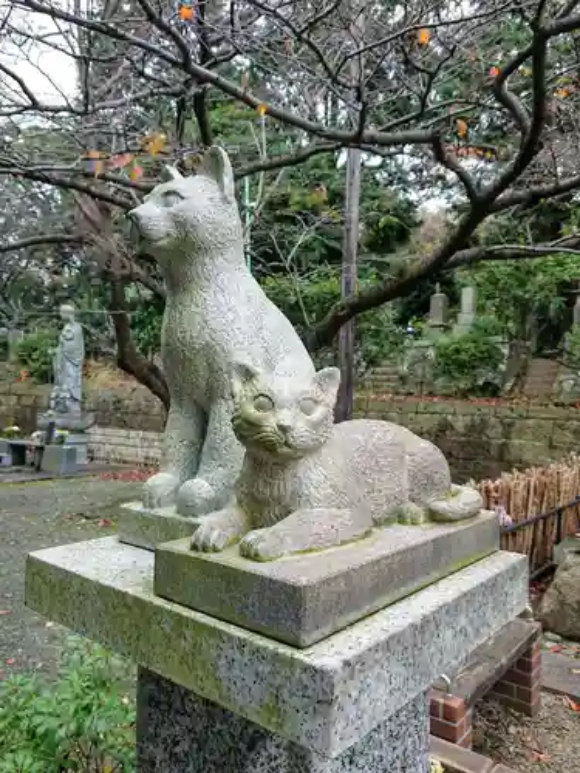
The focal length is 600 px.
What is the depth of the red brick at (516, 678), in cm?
384.0
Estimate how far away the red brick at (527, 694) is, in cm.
384.1
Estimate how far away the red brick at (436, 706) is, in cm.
299.4
